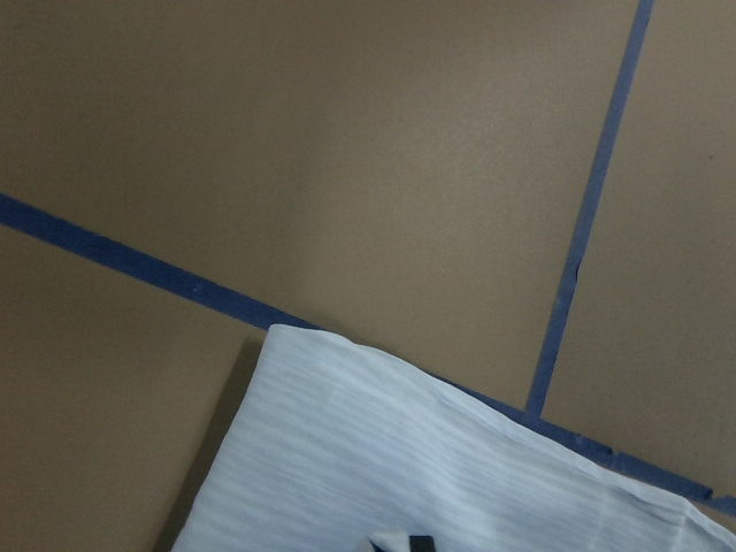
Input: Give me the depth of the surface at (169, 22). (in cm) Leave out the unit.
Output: 21.3
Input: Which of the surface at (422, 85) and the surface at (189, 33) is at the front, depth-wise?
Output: surface at (189, 33)
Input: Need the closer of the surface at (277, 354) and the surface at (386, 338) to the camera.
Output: surface at (277, 354)
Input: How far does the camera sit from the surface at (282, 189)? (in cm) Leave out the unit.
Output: 22.2
